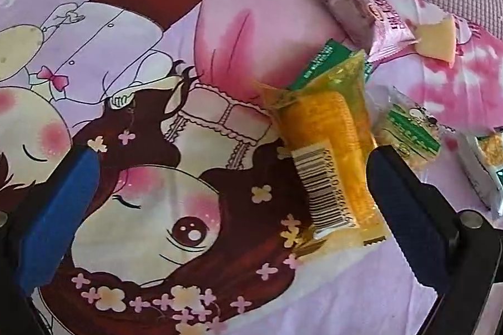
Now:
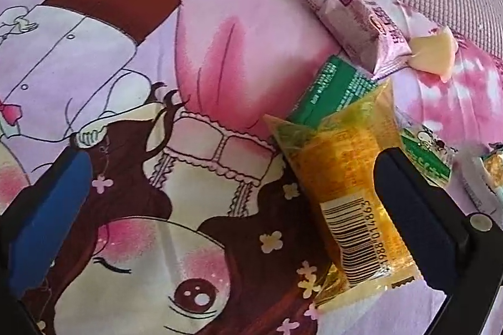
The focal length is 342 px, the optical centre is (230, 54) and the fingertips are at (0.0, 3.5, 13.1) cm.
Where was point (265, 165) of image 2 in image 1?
[263, 129]
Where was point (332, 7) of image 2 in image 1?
out of view
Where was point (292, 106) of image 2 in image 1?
[290, 81]
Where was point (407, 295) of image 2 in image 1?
[384, 263]
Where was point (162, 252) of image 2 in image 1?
[167, 193]
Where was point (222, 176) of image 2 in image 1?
[225, 136]
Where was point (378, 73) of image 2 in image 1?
[375, 55]
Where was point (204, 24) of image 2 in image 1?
[221, 14]
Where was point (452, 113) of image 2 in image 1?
[457, 98]
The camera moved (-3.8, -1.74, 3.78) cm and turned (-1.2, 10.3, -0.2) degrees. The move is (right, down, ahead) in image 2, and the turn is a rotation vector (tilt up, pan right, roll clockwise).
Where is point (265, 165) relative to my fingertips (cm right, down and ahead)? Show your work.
Match in image 1: (263, 129)
Lens distortion: small
With the camera's turn undone = (263, 129) rotated by (1.2, -10.3, 0.2) degrees = (201, 121)
Shift in x = 201 - 265 = -64 px
Pixels from centre = 201 - 230 = -29 px
Depth = (focal length · move right - pixels from centre · move ahead) / shift = (342 · (-3.8) - (-29) · 3.78) / (-64) = (-1299.6 - (-109.62)) / (-64) = -1189.98 / (-64) = 18.6 cm
Right of the camera ≈ 2.0 cm
Down from the camera ≈ 6.3 cm
From the fingertips = (right, down, depth) - fingertips = (2.0, 6.3, 18.6) - (0.0, 3.5, 13.1) = (2.0, 2.8, 5.5) cm
Is that point where the fingertips would close? no
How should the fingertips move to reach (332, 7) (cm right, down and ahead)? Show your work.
Match in image 1: out of view, so can't triangulate
Depth ≈ 25.1 cm
Right of the camera ≈ 7.8 cm
Down from the camera ≈ -3.6 cm
From the fingertips = (right, down, depth) - fingertips = (7.8, -3.6, 25.1) - (0.0, 3.5, 13.1) = (7.8, -7.1, 12.0) cm
Is that point where the fingertips would close? no
